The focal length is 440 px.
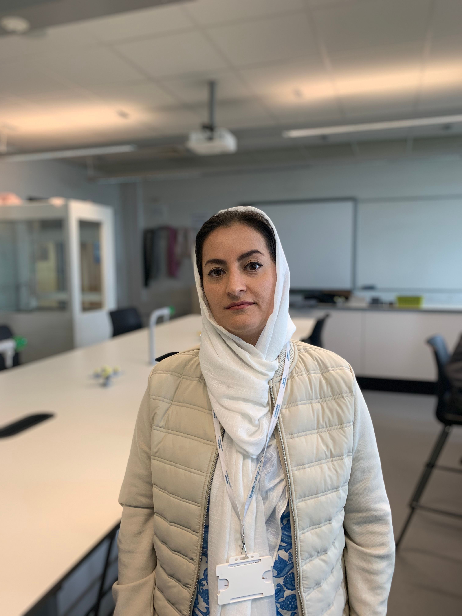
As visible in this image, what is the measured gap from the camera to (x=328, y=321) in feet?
17.5

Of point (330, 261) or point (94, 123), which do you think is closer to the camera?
point (94, 123)

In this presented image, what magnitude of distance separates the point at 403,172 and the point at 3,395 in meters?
6.20

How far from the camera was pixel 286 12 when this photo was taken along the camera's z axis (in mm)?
2912

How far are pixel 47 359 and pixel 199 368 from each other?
2411 millimetres

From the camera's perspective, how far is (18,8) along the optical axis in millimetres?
1932

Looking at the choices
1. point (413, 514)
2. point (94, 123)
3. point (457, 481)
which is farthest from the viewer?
point (94, 123)

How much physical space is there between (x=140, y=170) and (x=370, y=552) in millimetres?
7790

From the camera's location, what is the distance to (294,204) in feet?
23.8

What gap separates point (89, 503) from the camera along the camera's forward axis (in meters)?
1.26

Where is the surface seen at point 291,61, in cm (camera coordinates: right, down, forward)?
(50, -204, 365)

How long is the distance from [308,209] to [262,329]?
6.55 metres

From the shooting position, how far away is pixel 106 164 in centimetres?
792

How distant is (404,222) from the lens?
21.7 ft

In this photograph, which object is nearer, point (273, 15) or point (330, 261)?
point (273, 15)

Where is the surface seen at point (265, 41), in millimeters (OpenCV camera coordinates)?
(260, -2000, 3316)

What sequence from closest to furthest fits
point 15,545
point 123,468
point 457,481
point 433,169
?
point 15,545 → point 123,468 → point 457,481 → point 433,169

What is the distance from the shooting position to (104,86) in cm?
420

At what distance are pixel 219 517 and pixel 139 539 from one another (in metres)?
0.24

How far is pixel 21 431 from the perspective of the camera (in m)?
1.79

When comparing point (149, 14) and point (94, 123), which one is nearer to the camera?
point (149, 14)

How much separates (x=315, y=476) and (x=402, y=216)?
6.44 metres

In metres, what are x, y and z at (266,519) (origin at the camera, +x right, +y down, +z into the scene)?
(0.07, 0.43, 0.89)
